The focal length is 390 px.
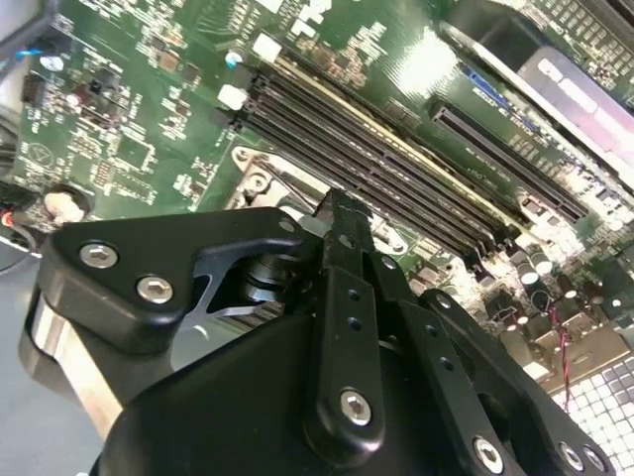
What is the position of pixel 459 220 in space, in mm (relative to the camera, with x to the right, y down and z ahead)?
(71, -8, 195)

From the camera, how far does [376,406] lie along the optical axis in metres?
0.065

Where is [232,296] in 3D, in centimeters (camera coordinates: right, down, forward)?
(-2.2, 1.6, 10.6)

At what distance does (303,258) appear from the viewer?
0.111 meters

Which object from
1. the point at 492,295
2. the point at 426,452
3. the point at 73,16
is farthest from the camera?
the point at 492,295

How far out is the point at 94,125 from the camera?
0.593 feet

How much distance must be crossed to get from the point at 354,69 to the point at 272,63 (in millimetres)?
33

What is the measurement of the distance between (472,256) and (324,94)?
11.1 cm

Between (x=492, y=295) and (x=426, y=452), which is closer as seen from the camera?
(x=426, y=452)

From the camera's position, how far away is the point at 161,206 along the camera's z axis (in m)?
0.207

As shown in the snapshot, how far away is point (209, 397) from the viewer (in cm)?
6.0

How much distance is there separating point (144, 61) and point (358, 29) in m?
0.089

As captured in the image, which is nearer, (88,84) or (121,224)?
(121,224)

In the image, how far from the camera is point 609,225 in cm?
19.3

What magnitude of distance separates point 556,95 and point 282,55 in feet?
0.334

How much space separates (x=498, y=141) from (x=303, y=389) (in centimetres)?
14.2

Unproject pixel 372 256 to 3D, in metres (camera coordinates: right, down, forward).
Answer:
(0.018, 0.006, 0.123)

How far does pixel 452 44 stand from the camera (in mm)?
150

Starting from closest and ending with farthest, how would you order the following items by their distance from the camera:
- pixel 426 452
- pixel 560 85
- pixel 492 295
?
1. pixel 426 452
2. pixel 560 85
3. pixel 492 295

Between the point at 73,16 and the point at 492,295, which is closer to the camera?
the point at 73,16

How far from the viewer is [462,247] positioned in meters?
0.204

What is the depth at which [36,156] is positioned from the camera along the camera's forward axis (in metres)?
0.194

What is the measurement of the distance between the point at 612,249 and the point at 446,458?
19.3cm
